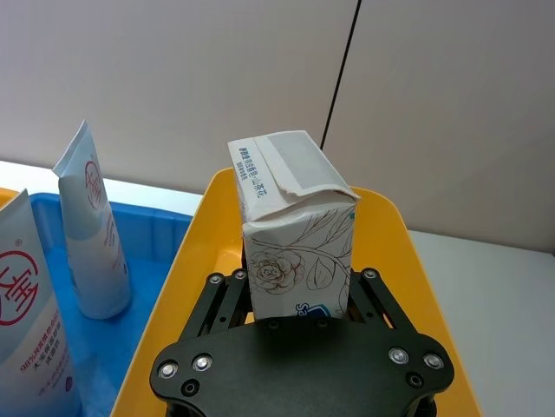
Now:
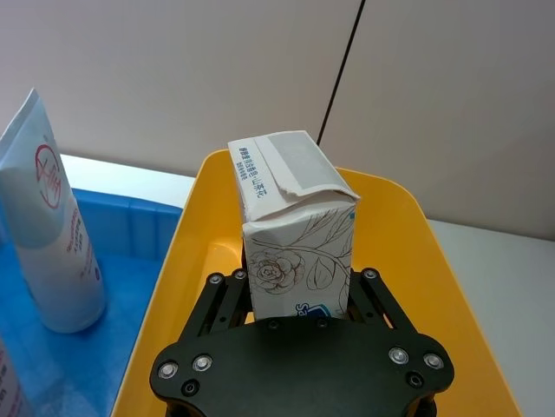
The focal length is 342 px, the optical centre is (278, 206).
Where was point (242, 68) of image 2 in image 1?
[249, 100]
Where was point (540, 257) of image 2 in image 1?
[535, 268]
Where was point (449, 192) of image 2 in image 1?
[443, 207]
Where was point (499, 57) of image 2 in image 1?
[475, 85]
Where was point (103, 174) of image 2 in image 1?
[130, 192]
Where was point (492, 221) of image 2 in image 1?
[488, 234]
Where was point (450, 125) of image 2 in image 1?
[438, 145]
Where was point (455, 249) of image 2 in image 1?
[450, 260]
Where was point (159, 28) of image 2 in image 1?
[180, 69]
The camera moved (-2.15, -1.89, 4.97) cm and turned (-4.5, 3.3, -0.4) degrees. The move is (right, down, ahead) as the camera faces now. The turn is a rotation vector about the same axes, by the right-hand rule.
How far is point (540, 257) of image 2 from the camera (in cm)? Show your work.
Match in image 1: (535, 268)
Lens distortion: small
Corrected for the turn = (535, 268) rotated by (4.5, -3.3, 0.4) degrees = (503, 240)
Disparity in x = 503 - 540 = -37 px
Pixels from centre = 503 - 278 = 225 px
Depth = (focal length · move right - pixels from centre · move ahead) / disparity = (342 · (-2.15) - 225 · 4.97) / (-37) = (-735.3 - 1118.25) / (-37) = -1853.55 / (-37) = 50.1 cm
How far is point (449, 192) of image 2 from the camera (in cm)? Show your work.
Match in image 1: (443, 207)
Lens distortion: small
Corrected for the turn = (443, 207) rotated by (4.5, -3.3, 0.4) degrees = (420, 181)
Disparity in x = 420 - 449 = -29 px
Pixels from centre = 420 - 278 = 142 px
Depth = (focal length · move right - pixels from centre · move ahead) / disparity = (342 · (-2.15) - 142 · 4.97) / (-29) = (-735.3 - 705.74) / (-29) = -1441.04 / (-29) = 49.7 cm
